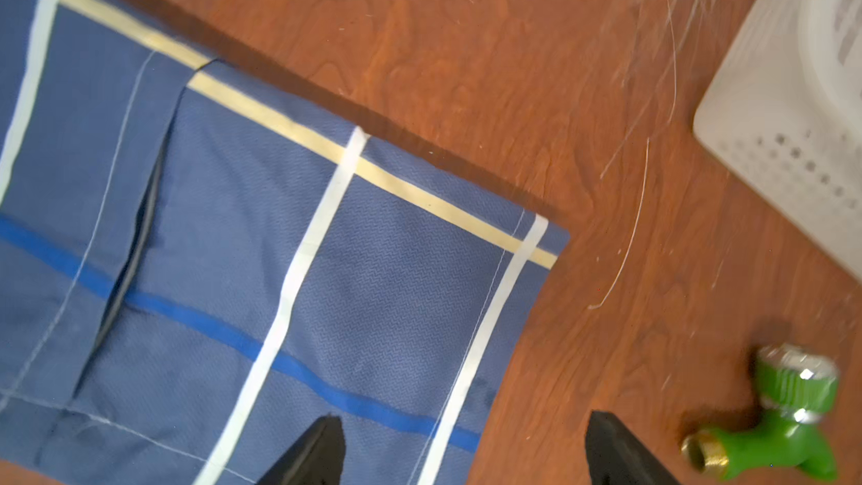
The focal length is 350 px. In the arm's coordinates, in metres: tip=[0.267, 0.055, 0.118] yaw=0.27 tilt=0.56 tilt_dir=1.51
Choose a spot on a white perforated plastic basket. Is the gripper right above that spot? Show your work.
White perforated plastic basket: at (840, 107)
Going straight down, the gripper lands at: (437, 350)
Offset right in the image ≈ 0.158 m
Offset up in the image ≈ 0.108 m
Image right, in the arm's axes = (cos(yaw), sin(yaw)) = (cos(0.27), sin(0.27)) = (0.964, 0.267)
Image up, in the arm's axes = (-sin(yaw), cos(yaw)) = (-0.267, 0.964)
Move = offset right × image right + offset up × image up = 0.158 × (0.964, 0.267) + 0.108 × (-0.267, 0.964) = (0.123, 0.146) m
Target = tip + move = (0.267, 0.055) + (0.123, 0.146) = (0.390, 0.201) m
Distance to move = √(0.123² + 0.146²) = 0.191 m
Lined up (within 0.02 m)? 0.191 ≥ 0.02, so no
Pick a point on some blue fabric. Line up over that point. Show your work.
Blue fabric: at (111, 419)
Going straight down, the gripper lands at: (437, 350)
Offset right in the image ≈ -0.158 m
Offset up in the image ≈ -0.027 m
Image right, in the arm's axes = (cos(yaw), sin(yaw)) = (cos(0.27), sin(0.27)) = (0.964, 0.267)
Image up, in the arm's axes = (-sin(yaw), cos(yaw)) = (-0.267, 0.964)
Move = offset right × image right + offset up × image up = -0.158 × (0.964, 0.267) + (-0.027) × (-0.267, 0.964) = (-0.145, -0.068) m
Target = tip + move = (0.267, 0.055) + (-0.145, -0.068) = (0.122, -0.013) m
Distance to move = √((-0.145)² + (-0.068)²) = 0.160 m
Lined up before moving (within 0.02 m)? 0.160 ≥ 0.02, so no
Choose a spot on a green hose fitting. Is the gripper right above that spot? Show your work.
Green hose fitting: at (795, 380)
Going straight down, the gripper lands at: (437, 350)
Offset right in the image ≈ 0.218 m
Offset up in the image ≈ -0.019 m
Image right, in the arm's axes = (cos(yaw), sin(yaw)) = (cos(0.27), sin(0.27)) = (0.964, 0.267)
Image up, in the arm's axes = (-sin(yaw), cos(yaw)) = (-0.267, 0.964)
Move = offset right × image right + offset up × image up = 0.218 × (0.964, 0.267) + (-0.019) × (-0.267, 0.964) = (0.215, 0.040) m
Target = tip + move = (0.267, 0.055) + (0.215, 0.040) = (0.482, 0.095) m
Distance to move = √(0.215² + 0.040²) = 0.219 m
Lined up (within 0.02 m)? 0.219 ≥ 0.02, so no
